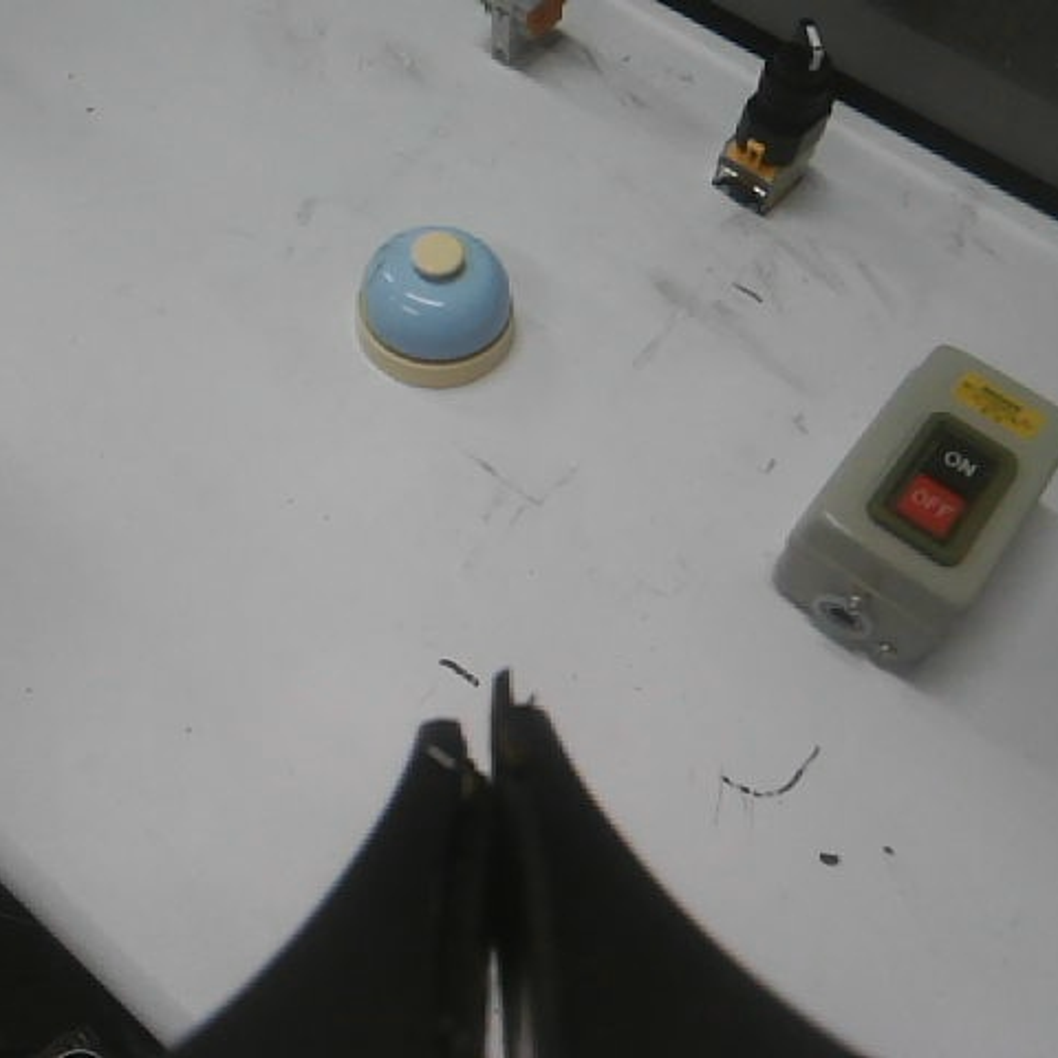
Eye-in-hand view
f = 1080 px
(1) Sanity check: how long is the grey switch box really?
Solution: 108 millimeters
